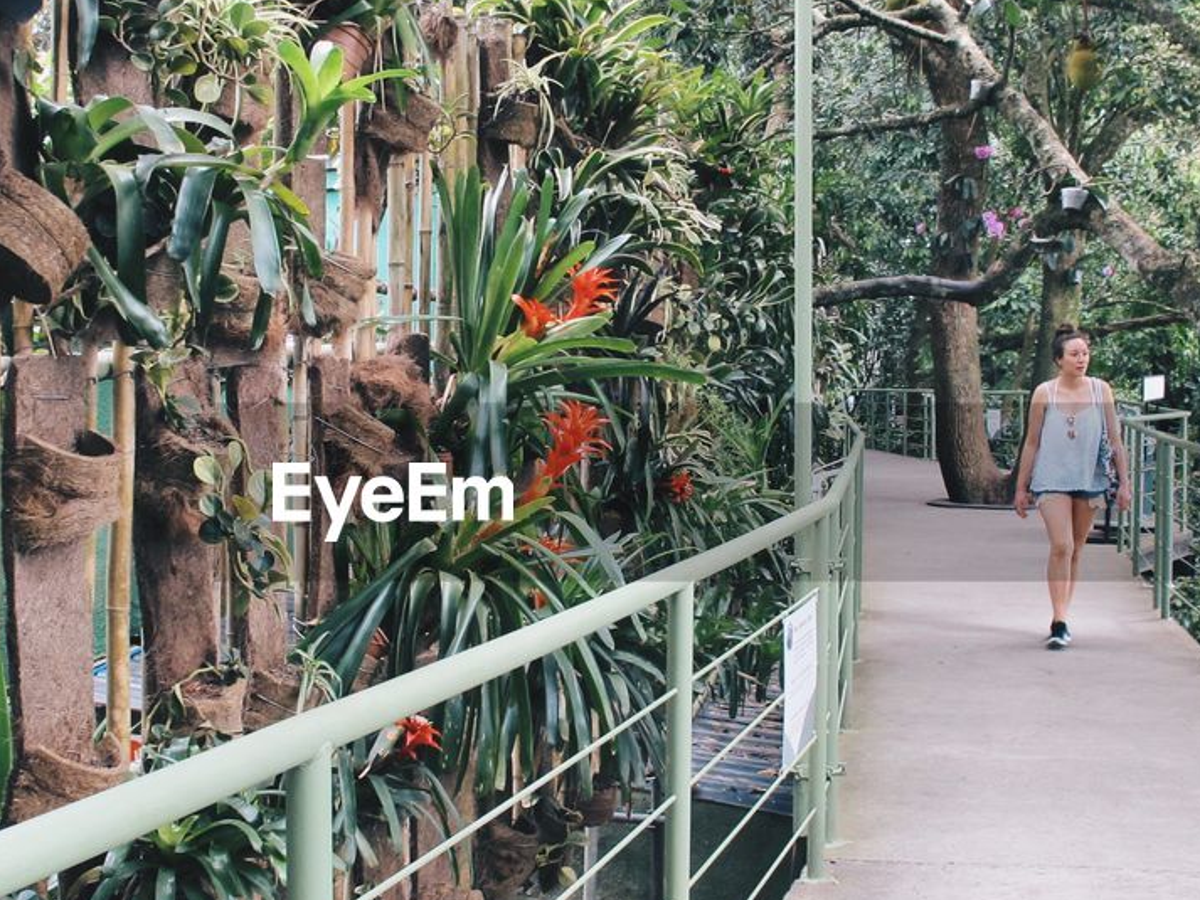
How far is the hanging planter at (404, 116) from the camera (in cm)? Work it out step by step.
Opposite edges: (357, 121), (439, 121)
Physical span ≈ 20.1 cm
Apparent span = 439 - 357 = 82 px
Focal length ≈ 1800 px
Depth = focal length * physical span / apparent span = 1800 * 20.1 / 82 = 441.2 cm
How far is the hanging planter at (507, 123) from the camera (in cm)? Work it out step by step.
Opposite edges: (481, 119), (543, 119)
Physical span ≈ 18.7 cm
Apparent span = 543 - 481 = 62 px
Depth = focal length * physical span / apparent span = 1800 * 18.7 / 62 = 542.9 cm
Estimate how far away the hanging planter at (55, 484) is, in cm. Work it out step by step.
Opposite edges: (28, 435), (28, 553)
Physical span ≈ 19.7 cm
Apparent span = 553 - 435 = 118 px
Depth = focal length * physical span / apparent span = 1800 * 19.7 / 118 = 300.5 cm
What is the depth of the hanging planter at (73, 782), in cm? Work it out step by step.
Opposite edges: (6, 817), (130, 771)
Physical span ≈ 22.5 cm
Apparent span = sqrt((130 - 6)^2 + (817 - 771)^2) = 132 px
Depth = focal length * physical span / apparent span = 1800 * 22.5 / 132 = 306.8 cm
